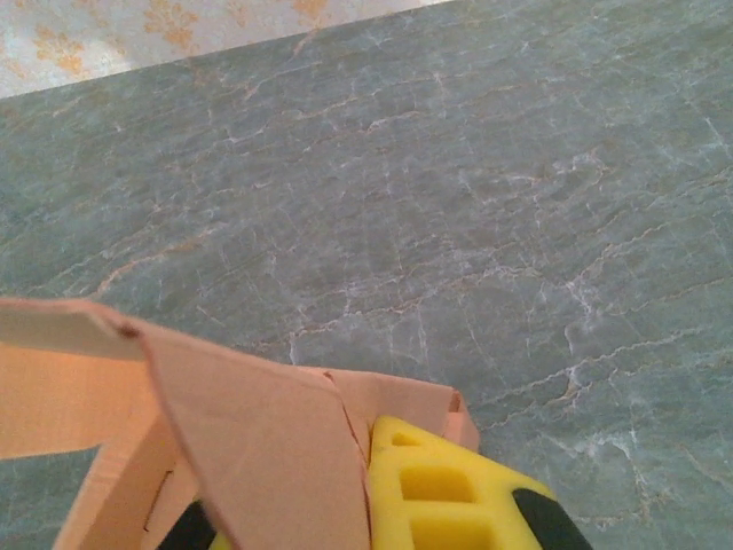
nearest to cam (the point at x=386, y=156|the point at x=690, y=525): the point at x=690, y=525
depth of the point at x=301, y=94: 37.1 centimetres
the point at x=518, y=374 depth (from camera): 20.2 centimetres
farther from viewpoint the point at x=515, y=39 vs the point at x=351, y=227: the point at x=515, y=39
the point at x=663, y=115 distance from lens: 26.0 centimetres
